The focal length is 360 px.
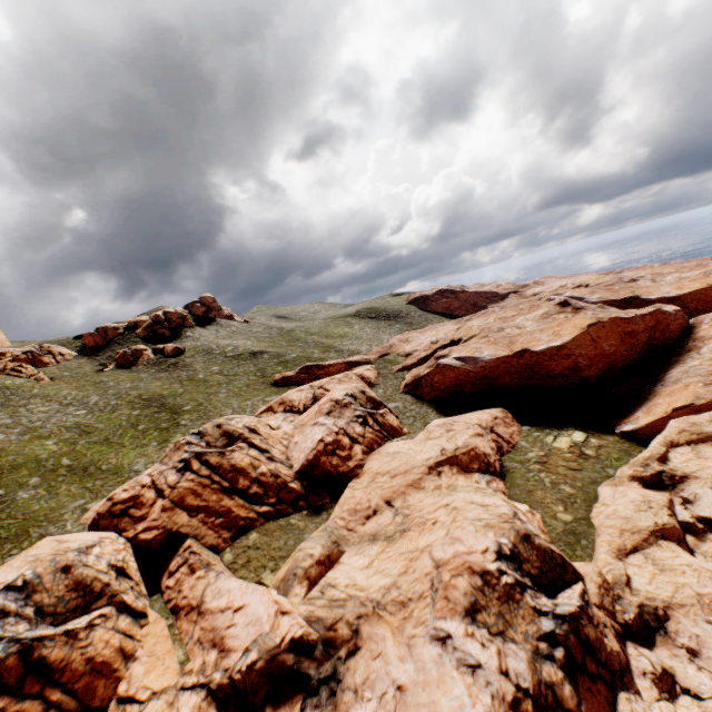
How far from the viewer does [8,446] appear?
41406 mm

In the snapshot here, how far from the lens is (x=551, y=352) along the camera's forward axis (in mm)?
46000

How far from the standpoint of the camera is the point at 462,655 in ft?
53.6

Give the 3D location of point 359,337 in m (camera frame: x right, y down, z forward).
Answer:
(0.87, -4.09, 79.31)

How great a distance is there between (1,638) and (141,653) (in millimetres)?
7159

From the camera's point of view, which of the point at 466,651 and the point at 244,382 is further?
the point at 244,382

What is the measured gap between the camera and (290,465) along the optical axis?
120ft

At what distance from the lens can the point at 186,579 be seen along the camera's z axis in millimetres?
25672

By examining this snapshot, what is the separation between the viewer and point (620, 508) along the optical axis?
88.4 ft

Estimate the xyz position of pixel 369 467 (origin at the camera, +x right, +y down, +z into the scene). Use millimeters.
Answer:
(1367, 10992, 35000)

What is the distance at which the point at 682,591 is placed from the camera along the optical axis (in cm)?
2112

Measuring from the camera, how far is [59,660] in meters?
18.8

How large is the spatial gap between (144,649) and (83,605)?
4525 millimetres

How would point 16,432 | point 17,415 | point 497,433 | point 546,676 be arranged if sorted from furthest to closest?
point 17,415 > point 16,432 > point 497,433 > point 546,676

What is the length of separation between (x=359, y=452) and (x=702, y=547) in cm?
2719

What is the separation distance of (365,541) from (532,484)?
55.0 ft

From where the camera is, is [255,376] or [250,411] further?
[255,376]

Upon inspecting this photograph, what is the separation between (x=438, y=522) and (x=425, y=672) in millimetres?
8483

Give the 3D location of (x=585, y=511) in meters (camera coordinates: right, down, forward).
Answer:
(19.25, 13.00, 29.83)

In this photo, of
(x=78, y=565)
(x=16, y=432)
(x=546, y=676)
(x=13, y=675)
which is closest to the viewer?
(x=546, y=676)

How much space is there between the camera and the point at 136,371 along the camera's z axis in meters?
65.8

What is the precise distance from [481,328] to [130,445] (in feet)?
176
